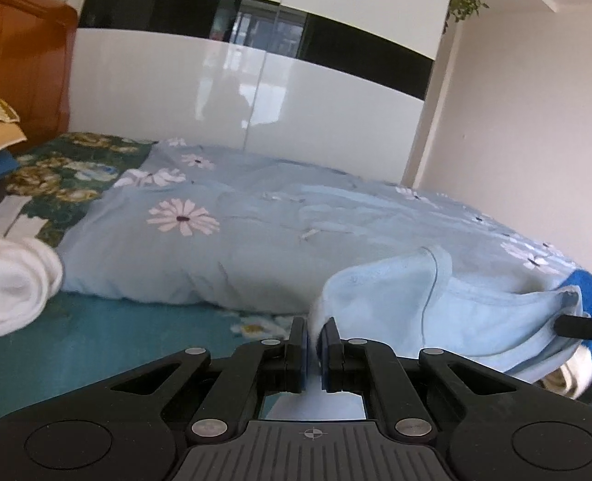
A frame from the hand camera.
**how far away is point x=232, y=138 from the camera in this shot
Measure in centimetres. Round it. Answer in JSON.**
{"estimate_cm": 180}

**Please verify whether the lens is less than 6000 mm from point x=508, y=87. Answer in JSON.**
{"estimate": true}

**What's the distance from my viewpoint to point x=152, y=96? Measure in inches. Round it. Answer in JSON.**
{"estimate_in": 62}

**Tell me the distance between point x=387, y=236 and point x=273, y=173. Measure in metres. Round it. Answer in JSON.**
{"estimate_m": 0.53}

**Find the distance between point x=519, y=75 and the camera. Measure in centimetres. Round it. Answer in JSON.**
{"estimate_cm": 229}

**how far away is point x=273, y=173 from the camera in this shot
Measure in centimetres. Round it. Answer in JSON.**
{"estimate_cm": 114}

